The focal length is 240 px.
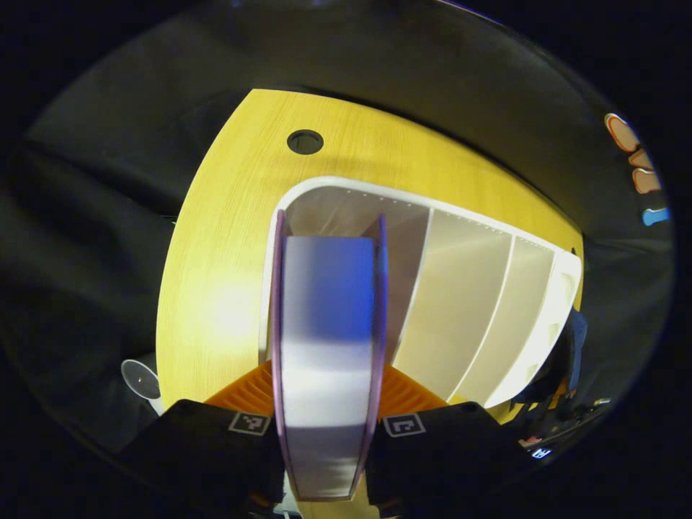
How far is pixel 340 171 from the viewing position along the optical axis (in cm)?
30.9

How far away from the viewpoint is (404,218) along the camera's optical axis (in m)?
0.144

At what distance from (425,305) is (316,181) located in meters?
0.214

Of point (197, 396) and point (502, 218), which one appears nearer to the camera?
point (197, 396)

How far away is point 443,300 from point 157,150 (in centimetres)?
51.9

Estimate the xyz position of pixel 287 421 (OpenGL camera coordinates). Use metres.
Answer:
(-0.021, -0.071, -0.066)

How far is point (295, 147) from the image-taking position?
29.6 centimetres

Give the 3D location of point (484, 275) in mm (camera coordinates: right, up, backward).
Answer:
(118, -15, -172)

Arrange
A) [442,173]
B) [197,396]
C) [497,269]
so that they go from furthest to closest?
[442,173], [197,396], [497,269]

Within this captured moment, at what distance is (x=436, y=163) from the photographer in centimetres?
35.2

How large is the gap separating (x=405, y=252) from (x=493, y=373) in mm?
211

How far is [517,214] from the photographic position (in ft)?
1.339

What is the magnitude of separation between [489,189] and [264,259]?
1.451 feet

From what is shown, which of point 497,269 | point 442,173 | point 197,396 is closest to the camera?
point 497,269

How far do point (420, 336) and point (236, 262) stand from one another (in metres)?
0.247

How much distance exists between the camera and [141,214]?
36.8cm

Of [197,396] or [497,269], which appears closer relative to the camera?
[497,269]

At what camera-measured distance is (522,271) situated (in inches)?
7.97

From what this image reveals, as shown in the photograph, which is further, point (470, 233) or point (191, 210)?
point (191, 210)

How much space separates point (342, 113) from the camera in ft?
1.039

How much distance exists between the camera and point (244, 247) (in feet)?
0.888

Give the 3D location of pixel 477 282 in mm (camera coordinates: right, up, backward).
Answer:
(117, -22, -180)

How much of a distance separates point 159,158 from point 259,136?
223mm
